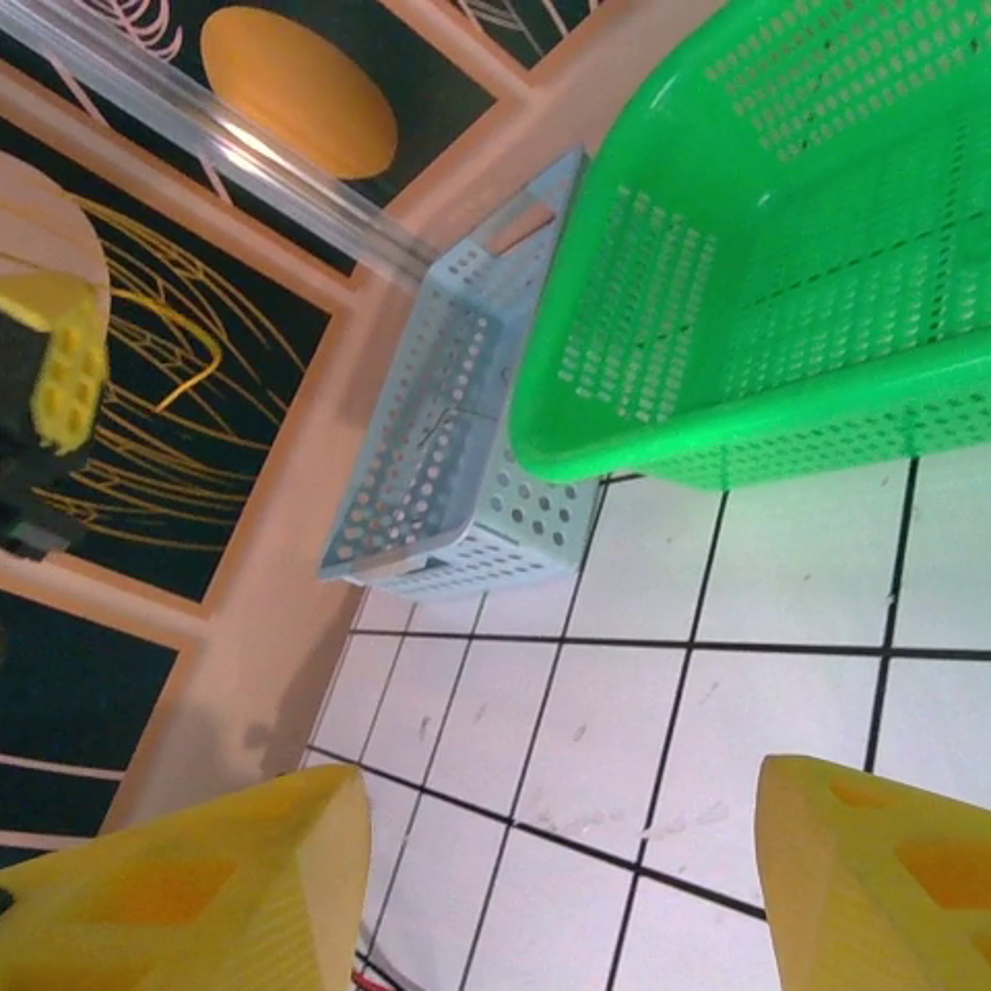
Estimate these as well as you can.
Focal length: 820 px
Estimate how much forward motion is left before the fingertips draw level with the green basket located at x=878, y=228. Answer in centimetres. Roughly is fine. Format: JSON
Answer:
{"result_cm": 34}
What's the spacing between the jaw tips and the white perforated plastic basket located at x=484, y=521 (centimetres)? Roughly is fine. Format: JSON
Answer:
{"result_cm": 34}
lateral offset of the green basket located at x=878, y=228 from the gripper fingers (centimetres)? Roughly is fine. Format: JSON Count right as positive.
Answer:
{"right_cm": 16}
